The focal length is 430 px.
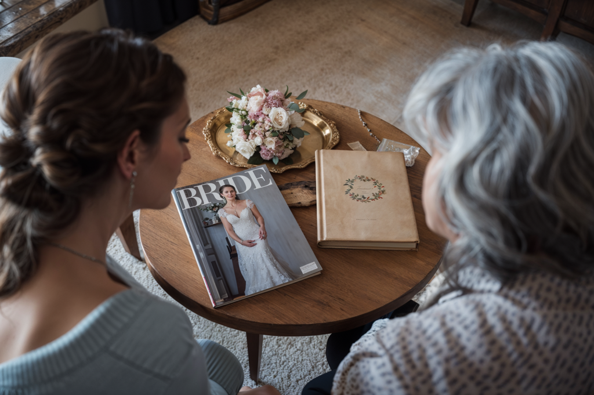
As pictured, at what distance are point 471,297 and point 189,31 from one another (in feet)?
8.76

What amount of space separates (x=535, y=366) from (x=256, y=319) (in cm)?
56

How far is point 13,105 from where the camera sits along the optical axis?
69 centimetres

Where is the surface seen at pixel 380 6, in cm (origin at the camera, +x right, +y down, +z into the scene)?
(60, -138, 311)

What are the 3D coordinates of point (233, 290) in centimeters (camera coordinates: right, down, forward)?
(-15, 22, 100)

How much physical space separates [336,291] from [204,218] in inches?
15.3

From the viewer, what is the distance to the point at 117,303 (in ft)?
2.24

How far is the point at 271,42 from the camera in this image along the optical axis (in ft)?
9.14

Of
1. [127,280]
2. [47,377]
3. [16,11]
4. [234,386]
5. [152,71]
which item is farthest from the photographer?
[16,11]

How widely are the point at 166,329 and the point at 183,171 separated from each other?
0.66 metres

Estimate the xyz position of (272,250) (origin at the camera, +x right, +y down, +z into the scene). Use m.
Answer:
(-0.06, 0.13, 1.07)

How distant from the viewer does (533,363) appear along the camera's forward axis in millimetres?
610

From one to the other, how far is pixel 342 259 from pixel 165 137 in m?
0.54

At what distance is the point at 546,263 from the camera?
2.05 ft

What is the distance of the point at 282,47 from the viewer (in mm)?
2750

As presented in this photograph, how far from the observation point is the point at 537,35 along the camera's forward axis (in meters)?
2.92

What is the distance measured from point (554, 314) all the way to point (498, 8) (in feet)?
10.4

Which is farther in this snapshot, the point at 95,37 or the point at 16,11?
the point at 16,11

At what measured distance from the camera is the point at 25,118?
0.68 metres

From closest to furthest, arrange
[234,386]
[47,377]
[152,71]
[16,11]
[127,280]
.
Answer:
[47,377]
[152,71]
[127,280]
[234,386]
[16,11]

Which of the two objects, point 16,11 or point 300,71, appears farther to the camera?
point 300,71

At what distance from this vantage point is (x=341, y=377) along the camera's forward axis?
81cm
